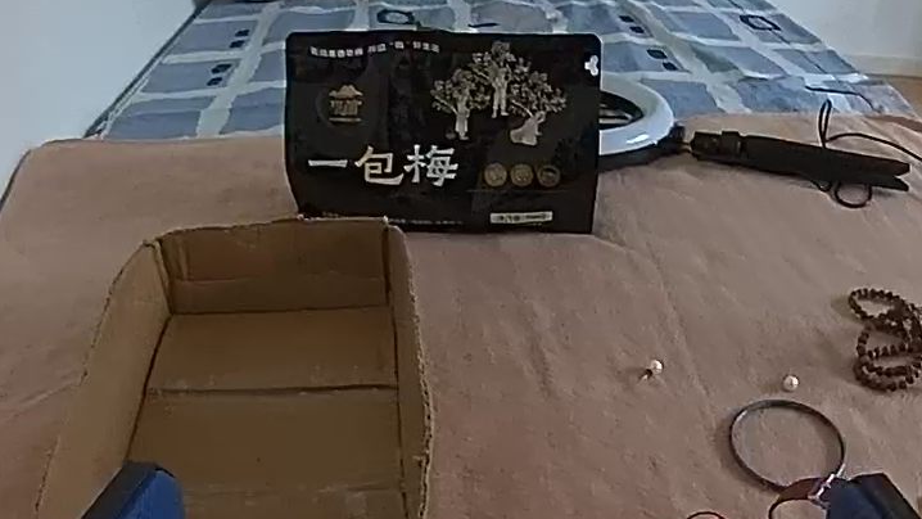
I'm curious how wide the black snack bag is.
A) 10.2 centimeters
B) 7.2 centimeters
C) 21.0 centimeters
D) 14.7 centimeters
D
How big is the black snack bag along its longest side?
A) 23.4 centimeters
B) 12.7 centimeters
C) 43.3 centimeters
A
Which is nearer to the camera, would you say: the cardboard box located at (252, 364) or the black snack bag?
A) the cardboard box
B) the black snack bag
A
